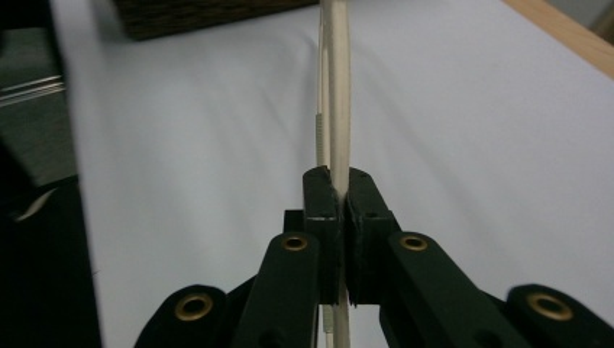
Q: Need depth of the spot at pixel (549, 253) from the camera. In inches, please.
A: around 8.7 in
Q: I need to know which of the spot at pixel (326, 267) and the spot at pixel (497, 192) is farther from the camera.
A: the spot at pixel (497, 192)
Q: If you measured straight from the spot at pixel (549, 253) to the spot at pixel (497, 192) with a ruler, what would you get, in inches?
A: around 2.1 in
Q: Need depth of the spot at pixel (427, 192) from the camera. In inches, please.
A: around 9.6 in
